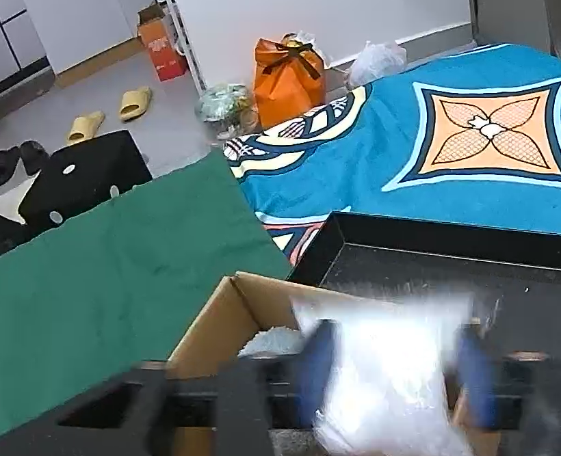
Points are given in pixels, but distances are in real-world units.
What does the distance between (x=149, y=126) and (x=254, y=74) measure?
20.14 inches

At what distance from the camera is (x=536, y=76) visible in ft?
1.712

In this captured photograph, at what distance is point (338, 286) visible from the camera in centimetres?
40.9

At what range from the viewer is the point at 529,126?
0.465 meters

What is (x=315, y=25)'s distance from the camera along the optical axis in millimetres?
1492

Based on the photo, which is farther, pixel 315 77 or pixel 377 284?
pixel 315 77

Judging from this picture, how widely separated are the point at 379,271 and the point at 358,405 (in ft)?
0.914

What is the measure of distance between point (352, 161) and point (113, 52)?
2415 mm

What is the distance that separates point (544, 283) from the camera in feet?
1.098

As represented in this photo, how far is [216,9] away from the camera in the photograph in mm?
1409

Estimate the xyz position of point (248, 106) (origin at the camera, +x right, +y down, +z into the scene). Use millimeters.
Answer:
(-101, -346, 1449)

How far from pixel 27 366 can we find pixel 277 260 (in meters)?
0.285

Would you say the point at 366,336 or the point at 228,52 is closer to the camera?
the point at 366,336

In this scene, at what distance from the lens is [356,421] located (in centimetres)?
13.2

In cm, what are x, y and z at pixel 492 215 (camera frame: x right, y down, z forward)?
(17.9, -1.0, 40.6)

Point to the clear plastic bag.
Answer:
(389, 389)

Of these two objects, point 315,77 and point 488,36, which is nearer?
point 315,77

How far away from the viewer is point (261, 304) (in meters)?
0.301
